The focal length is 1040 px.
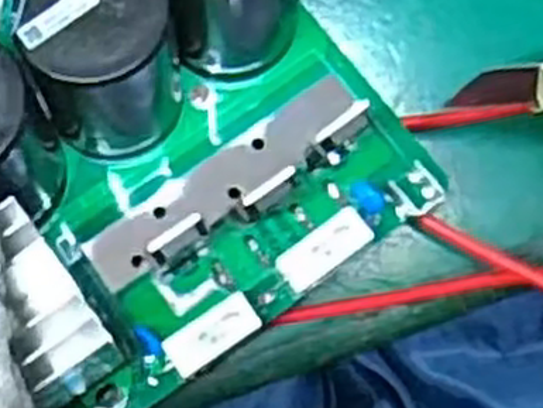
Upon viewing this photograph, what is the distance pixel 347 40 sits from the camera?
282 mm

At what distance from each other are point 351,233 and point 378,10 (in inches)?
2.83

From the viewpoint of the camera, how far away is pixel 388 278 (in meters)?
0.280

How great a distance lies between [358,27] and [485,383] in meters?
0.134

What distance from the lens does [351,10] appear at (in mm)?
282

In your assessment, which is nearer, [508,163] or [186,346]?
[186,346]

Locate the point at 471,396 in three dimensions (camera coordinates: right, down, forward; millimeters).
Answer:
(64, 62, 353)

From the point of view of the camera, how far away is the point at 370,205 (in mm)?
252

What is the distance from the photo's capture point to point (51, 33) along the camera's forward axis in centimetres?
20.9

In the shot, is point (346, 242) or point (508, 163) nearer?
point (346, 242)

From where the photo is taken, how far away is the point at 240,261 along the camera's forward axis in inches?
9.89

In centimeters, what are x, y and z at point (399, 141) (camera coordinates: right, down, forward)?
(3.1, -1.6, 26.1)

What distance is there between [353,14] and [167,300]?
9.4 cm

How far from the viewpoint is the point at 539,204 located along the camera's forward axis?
282mm

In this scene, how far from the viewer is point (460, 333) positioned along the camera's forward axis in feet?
1.180

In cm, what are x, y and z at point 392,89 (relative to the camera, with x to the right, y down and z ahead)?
(3.2, -3.1, 28.4)

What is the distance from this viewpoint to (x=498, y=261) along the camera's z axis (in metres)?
0.270

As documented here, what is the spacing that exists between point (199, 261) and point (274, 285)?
0.061 ft

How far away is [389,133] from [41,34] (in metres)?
0.094

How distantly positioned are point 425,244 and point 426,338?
8.8cm
